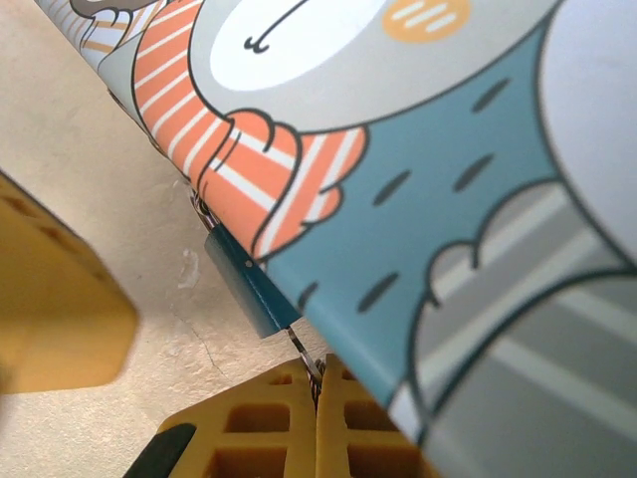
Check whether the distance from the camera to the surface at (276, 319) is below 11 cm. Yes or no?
Yes
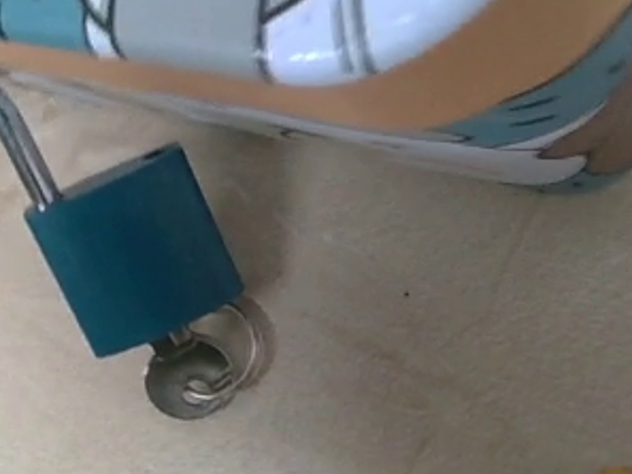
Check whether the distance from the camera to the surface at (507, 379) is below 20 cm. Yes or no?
Yes
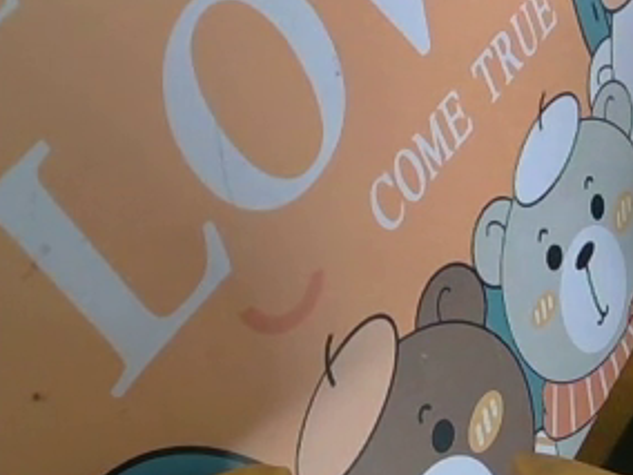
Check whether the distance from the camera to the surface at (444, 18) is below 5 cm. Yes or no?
No
